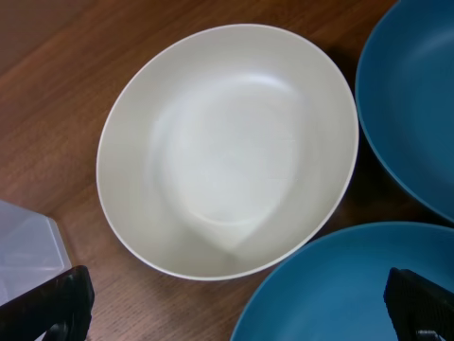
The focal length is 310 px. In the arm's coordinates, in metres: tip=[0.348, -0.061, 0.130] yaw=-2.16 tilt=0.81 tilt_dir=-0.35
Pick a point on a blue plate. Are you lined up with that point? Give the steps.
Blue plate: pixel (318, 301)
Where the gripper would land if lowered straight down: (288, 282)
Error right in the image ≈ 0.016 m
Error up in the image ≈ -0.012 m
Image right, in the arm's axes = (cos(yaw), sin(yaw)) = (cos(-2.16), sin(-2.16)) = (-0.556, -0.831)
Image up, in the arm's axes = (-sin(yaw), cos(yaw)) = (0.831, -0.556)
Move = error right × image right + error up × image up = 0.016 × (-0.556, -0.831) + (-0.012) × (0.831, -0.556) = (-0.019, -0.007) m
Target = tip + move = (0.348, -0.061) + (-0.019, -0.007) = (0.329, -0.068) m
Length of the move = √((-0.019)² + (-0.007)²) = 0.02025 m
Lined up (within 0.02 m)? 0.02025 ≥ 0.02, so no
